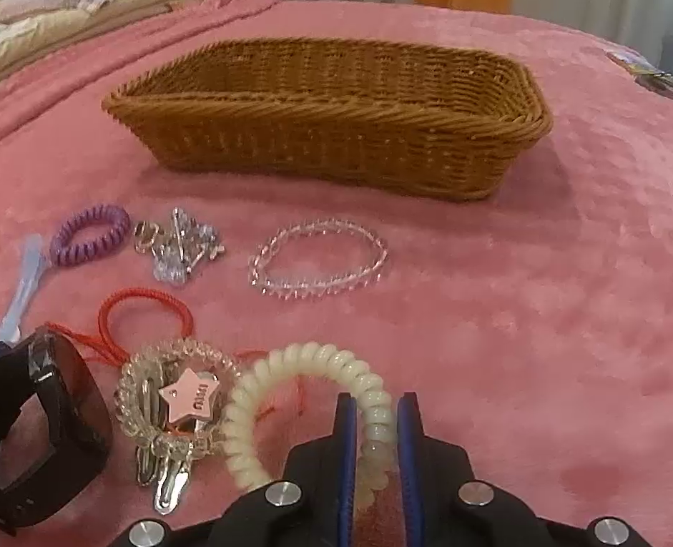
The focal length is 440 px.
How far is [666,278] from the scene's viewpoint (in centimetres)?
19.7

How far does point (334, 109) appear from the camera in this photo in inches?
8.41

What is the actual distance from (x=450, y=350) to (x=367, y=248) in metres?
0.074

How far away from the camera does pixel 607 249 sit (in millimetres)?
217

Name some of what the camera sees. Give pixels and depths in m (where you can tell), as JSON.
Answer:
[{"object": "pink star charm", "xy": [194, 397], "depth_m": 0.147}, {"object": "cream coil tie", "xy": [302, 397]}, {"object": "basket", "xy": [337, 125], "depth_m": 0.223}]

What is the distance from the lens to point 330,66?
366 millimetres

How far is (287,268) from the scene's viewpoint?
20.9cm

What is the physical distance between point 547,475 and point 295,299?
0.125 meters

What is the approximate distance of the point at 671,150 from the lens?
0.356 metres

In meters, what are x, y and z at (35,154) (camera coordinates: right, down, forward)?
(-0.309, -0.125, 0.361)

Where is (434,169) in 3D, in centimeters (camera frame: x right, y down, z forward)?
(5.4, -5.9, 23.9)

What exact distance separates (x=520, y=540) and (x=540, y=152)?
0.318 metres

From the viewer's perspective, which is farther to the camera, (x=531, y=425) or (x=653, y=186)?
(x=653, y=186)

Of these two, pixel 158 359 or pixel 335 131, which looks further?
pixel 335 131

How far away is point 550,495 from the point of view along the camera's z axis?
0.117 meters

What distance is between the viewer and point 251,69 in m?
0.385

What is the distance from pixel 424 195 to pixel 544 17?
1956 mm

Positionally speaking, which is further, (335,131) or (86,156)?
(86,156)
